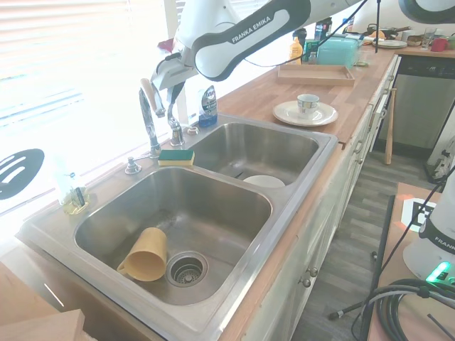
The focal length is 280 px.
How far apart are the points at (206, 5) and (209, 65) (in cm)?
13.3
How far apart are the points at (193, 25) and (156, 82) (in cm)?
16.6
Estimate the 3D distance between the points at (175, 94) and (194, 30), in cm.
22.6
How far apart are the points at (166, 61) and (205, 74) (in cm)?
13.0
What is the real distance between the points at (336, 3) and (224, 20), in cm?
24.0
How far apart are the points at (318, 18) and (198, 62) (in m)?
0.24
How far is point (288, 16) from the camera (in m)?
0.50
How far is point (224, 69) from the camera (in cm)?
58.5
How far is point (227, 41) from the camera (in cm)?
55.0
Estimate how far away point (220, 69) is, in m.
0.58
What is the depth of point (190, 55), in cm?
68.7
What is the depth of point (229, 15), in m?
0.61
